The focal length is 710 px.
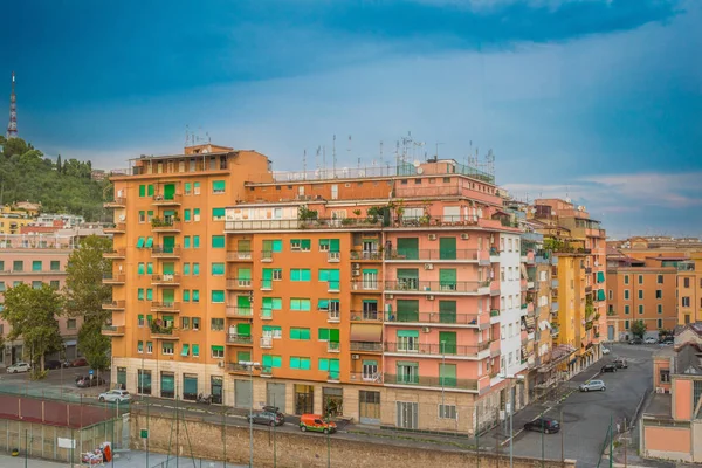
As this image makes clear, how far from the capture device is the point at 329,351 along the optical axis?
51.6m

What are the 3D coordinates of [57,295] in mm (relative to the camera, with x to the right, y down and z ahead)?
(-29051, 6089, 70500)

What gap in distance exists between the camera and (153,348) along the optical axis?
196ft

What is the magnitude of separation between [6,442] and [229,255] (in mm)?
20996

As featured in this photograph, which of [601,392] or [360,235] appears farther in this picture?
[601,392]

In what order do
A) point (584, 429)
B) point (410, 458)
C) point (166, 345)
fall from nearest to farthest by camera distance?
point (410, 458)
point (584, 429)
point (166, 345)

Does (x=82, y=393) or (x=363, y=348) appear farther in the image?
(x=82, y=393)

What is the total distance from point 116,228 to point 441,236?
29.7 metres

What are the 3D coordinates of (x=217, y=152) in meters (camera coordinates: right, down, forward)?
(-11.08, -6.73, 58.84)

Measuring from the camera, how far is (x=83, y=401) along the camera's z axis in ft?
171

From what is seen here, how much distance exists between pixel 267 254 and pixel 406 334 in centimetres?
1274

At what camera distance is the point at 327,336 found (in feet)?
171

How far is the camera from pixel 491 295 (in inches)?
2010

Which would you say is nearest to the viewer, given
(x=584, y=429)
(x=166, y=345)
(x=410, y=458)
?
(x=410, y=458)

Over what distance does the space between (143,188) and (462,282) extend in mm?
29772

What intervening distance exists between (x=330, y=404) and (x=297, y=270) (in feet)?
33.2

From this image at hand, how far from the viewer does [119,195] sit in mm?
62750

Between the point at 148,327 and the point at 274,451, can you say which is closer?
the point at 274,451

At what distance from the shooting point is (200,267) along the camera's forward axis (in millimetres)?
58281

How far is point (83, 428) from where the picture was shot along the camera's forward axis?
48125mm

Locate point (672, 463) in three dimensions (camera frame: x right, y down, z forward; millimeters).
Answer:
(18683, 13374, 41375)

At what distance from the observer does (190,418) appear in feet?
164

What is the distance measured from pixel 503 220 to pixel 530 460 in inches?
816
